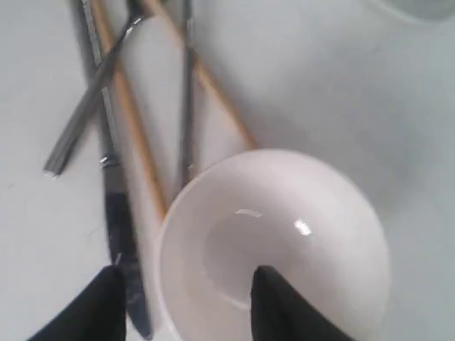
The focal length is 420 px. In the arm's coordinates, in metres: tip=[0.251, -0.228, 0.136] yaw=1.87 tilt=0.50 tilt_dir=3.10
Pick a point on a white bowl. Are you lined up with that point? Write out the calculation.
White bowl: at (278, 255)
Going straight down, the gripper lands at: (159, 271)
Offset right in the image ~ 0.070 m
Offset up in the image ~ 0.006 m
Image right, in the arm's axes = (cos(yaw), sin(yaw)) = (cos(1.87), sin(1.87)) = (-0.295, 0.956)
Image up, in the arm's axes = (-sin(yaw), cos(yaw)) = (-0.956, -0.295)
Move = offset right * image right + offset up * image up = 0.070 * (-0.295, 0.956) + 0.006 * (-0.956, -0.295) = (-0.026, 0.065) m
New position = tip + move = (0.251, -0.228) + (-0.026, 0.065) = (0.225, -0.163) m
Distance to move = sqrt((-0.026)**2 + 0.065**2) = 0.070 m
Lined up (within 0.02 m)? 0.070 >= 0.02, so no
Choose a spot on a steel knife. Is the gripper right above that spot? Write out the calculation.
Steel knife: at (121, 238)
Going straight down, the gripper lands at: (159, 271)
Offset right in the image ~ -0.016 m
Offset up in the image ~ 0.014 m
Image right, in the arm's axes = (cos(yaw), sin(yaw)) = (cos(1.87), sin(1.87)) = (-0.295, 0.956)
Image up, in the arm's axes = (-sin(yaw), cos(yaw)) = (-0.956, -0.295)
Move = offset right * image right + offset up * image up = -0.016 * (-0.295, 0.956) + 0.014 * (-0.956, -0.295) = (-0.009, -0.019) m
New position = tip + move = (0.251, -0.228) + (-0.009, -0.019) = (0.242, -0.247) m
Distance to move = sqrt((-0.009)**2 + (-0.019)**2) = 0.021 m
Lined up (within 0.02 m)? 0.021 >= 0.02, so no
